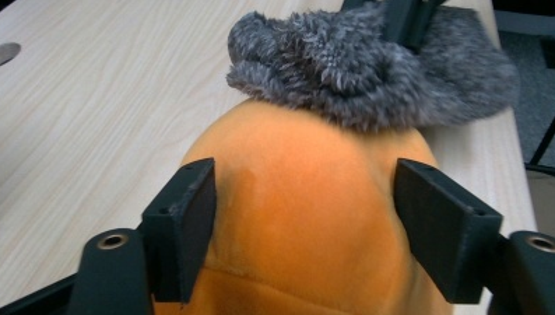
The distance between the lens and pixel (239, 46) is 6 inches.
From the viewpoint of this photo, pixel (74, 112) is 11 inches away.
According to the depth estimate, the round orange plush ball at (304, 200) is 3 inches from the camera.
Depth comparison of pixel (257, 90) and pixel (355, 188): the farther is pixel (257, 90).
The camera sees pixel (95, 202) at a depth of 9 inches.
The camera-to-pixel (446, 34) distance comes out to 6 inches.
